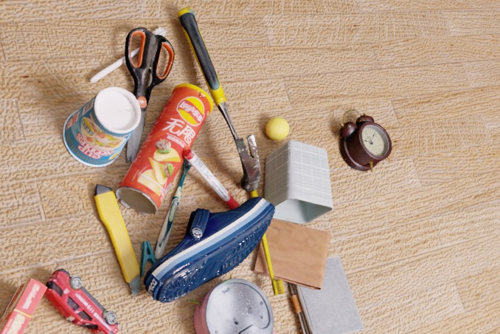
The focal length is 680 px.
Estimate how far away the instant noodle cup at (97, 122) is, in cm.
99.0
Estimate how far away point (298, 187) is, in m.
1.085
